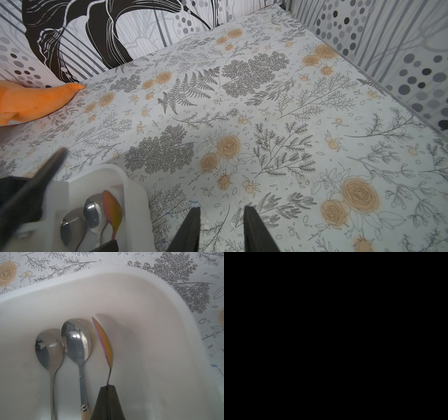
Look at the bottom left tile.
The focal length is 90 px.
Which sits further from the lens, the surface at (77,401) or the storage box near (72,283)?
the storage box near (72,283)
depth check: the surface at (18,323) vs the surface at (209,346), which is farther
the surface at (18,323)
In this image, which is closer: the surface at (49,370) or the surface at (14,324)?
the surface at (49,370)
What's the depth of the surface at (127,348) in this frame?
about 0.110 meters
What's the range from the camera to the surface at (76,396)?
about 0.106 meters
